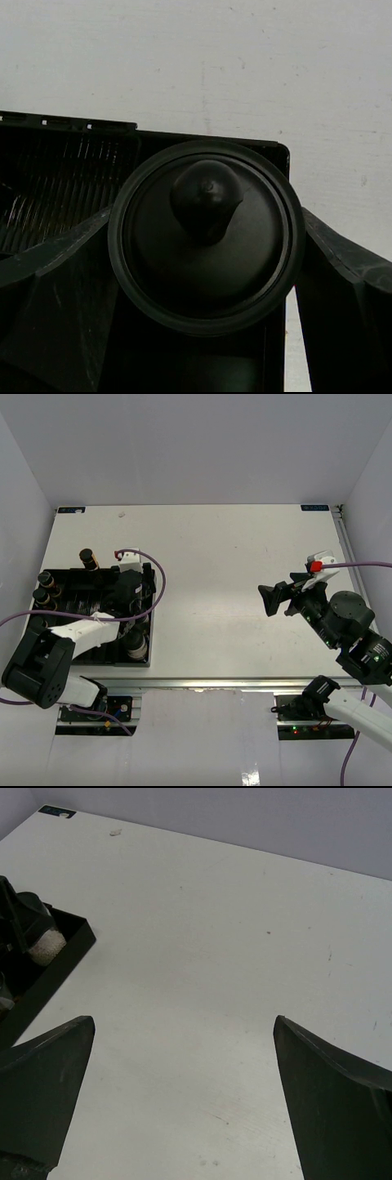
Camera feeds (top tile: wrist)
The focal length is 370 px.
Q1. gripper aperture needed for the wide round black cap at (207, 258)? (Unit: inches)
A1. Somewhere near 2.3 in.

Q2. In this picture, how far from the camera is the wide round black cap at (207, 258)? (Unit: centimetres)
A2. About 10.0 cm.

